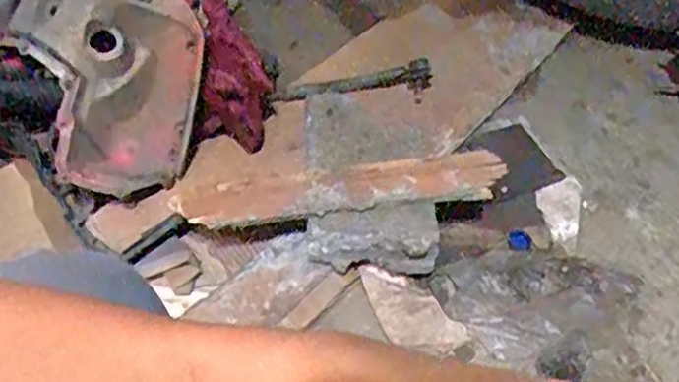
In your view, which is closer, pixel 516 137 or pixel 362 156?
pixel 362 156

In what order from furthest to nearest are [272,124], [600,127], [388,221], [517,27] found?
[517,27] → [600,127] → [272,124] → [388,221]

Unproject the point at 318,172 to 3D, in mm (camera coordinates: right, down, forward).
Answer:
(-27, -23, 837)

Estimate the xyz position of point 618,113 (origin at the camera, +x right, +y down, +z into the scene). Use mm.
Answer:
(471, -131, 1120)

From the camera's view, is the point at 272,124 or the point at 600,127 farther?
the point at 600,127

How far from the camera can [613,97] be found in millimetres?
1139

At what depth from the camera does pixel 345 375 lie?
194mm

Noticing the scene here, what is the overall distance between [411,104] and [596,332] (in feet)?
1.388

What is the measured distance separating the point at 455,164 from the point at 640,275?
0.303 m

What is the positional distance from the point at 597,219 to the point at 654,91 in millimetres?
327

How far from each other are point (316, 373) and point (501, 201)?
0.802m

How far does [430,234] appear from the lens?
82.4 centimetres

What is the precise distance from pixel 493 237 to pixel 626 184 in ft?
0.867

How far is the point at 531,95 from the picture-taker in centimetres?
112.3

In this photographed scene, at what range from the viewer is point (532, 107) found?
110.3 centimetres

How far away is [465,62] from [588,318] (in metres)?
0.484

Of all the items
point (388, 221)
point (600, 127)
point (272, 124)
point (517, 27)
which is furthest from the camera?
point (517, 27)

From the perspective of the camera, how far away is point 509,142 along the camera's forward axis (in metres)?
1.049

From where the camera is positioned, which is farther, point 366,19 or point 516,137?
point 366,19

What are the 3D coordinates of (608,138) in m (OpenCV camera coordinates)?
(0.442, -0.086, 1.088)

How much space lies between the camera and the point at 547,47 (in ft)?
3.906

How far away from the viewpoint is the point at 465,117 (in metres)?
1.058

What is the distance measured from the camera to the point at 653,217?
98.5cm
